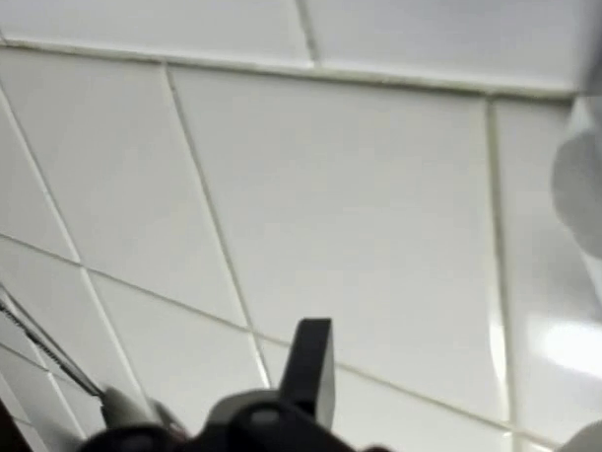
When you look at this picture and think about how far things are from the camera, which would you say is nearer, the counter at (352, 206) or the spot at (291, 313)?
the counter at (352, 206)
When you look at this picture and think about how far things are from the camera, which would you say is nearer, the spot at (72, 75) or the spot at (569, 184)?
the spot at (569, 184)
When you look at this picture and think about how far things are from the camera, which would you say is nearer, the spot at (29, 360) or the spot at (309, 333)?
the spot at (309, 333)
